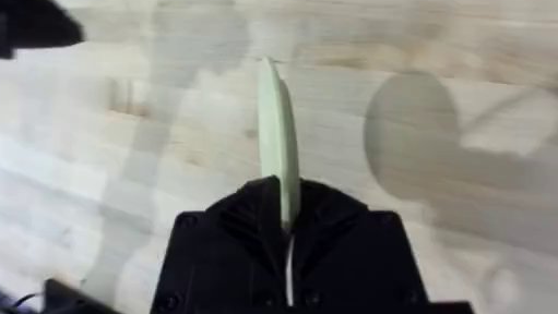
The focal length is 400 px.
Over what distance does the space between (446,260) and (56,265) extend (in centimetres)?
59.5

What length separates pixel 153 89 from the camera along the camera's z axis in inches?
20.72

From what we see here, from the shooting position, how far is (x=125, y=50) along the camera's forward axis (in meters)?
0.546

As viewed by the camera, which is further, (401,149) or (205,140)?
(205,140)

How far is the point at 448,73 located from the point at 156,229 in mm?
406

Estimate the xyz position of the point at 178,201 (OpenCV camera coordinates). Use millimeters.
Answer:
(-130, 57, 520)

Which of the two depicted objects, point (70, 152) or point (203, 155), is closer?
point (203, 155)

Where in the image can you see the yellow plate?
[279, 140]

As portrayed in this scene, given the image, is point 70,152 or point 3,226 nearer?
point 70,152

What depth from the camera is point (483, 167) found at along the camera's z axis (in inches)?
13.67

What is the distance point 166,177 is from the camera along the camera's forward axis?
1.730 ft

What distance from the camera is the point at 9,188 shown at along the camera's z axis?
2.312 feet

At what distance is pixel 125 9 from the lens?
1.774 ft

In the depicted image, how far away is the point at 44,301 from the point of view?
66.6 centimetres

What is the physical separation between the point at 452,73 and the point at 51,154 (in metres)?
0.595

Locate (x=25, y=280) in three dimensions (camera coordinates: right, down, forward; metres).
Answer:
(-0.438, 0.215, 0.696)

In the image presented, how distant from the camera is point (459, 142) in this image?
13.96 inches

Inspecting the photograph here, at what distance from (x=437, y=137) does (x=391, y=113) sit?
4.8cm
